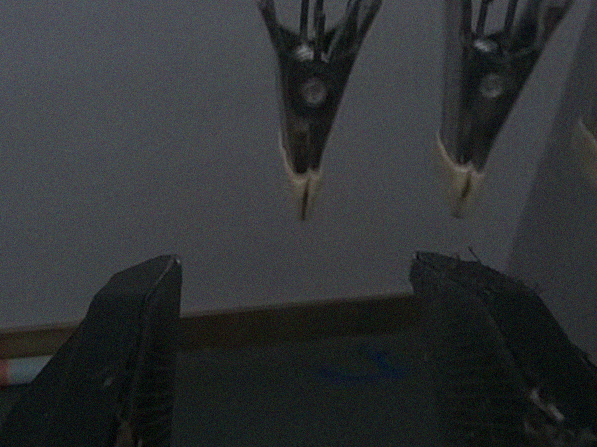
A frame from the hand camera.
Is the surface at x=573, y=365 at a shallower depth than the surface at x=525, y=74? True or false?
true
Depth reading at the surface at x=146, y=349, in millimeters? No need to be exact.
71 mm
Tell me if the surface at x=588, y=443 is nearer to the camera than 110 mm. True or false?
true
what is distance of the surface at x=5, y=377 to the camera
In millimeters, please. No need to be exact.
984 mm
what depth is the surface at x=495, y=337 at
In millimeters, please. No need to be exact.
74 mm
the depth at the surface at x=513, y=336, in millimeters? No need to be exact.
73 mm
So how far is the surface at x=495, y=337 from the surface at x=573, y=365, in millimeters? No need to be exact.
9 mm
